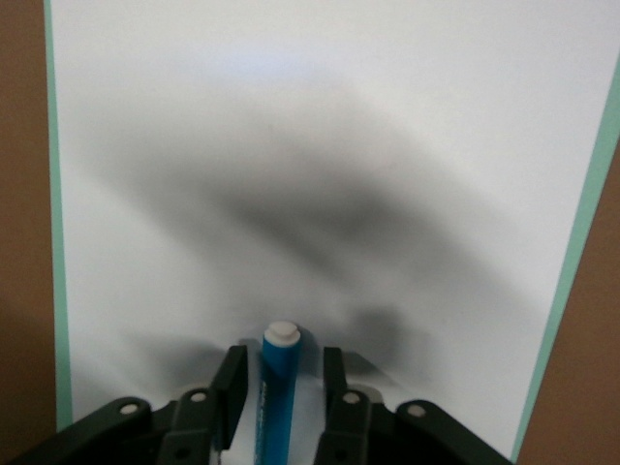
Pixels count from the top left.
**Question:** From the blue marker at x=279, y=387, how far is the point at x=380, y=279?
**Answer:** Looks like 0.062 metres.

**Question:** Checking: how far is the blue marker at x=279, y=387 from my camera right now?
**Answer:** 0.156 metres from the camera.

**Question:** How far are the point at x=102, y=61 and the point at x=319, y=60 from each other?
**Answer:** The distance is about 0.085 metres.

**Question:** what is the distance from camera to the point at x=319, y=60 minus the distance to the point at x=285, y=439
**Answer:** My estimate is -0.023 metres.

